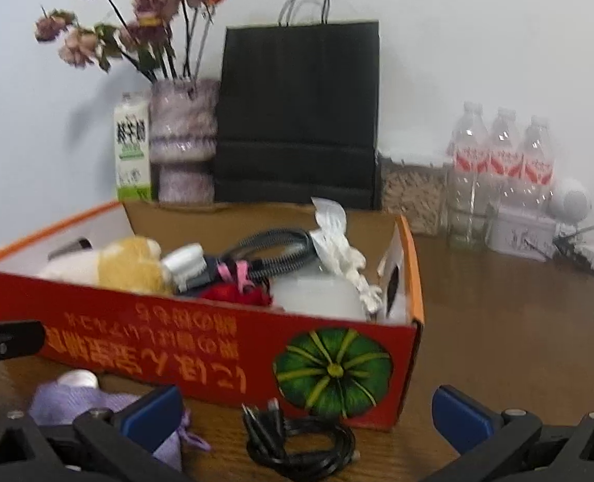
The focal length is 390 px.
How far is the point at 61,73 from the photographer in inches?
30.09

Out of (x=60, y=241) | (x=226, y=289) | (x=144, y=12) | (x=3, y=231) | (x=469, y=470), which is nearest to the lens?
(x=469, y=470)

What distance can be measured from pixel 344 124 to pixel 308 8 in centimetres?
26.8

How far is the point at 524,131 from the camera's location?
0.57 m

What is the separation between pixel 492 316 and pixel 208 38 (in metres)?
0.68

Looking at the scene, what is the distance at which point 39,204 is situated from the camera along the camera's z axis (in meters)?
0.89

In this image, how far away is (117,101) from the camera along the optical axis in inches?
29.55

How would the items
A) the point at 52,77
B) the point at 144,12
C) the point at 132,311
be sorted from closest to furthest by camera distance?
the point at 132,311, the point at 144,12, the point at 52,77

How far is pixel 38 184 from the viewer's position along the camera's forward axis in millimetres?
869

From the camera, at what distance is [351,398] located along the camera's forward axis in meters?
0.18

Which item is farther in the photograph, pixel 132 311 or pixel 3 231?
pixel 3 231

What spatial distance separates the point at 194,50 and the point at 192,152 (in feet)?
0.66

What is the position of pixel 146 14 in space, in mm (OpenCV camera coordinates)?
(-222, -346, 473)

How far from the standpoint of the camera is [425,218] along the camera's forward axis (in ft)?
1.85

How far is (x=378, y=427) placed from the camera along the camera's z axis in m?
0.19

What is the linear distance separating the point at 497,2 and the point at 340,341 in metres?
0.68

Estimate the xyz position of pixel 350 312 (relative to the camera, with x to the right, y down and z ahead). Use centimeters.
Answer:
(3.4, 4.6, 24.5)

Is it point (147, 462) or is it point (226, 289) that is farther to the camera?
point (226, 289)

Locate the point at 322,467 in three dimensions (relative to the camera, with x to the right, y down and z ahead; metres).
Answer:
(0.011, 0.103, 0.155)

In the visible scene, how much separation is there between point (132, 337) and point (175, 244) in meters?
0.25

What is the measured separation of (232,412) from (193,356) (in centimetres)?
4.1

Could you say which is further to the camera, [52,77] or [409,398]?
[52,77]

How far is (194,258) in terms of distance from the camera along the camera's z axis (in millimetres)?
307
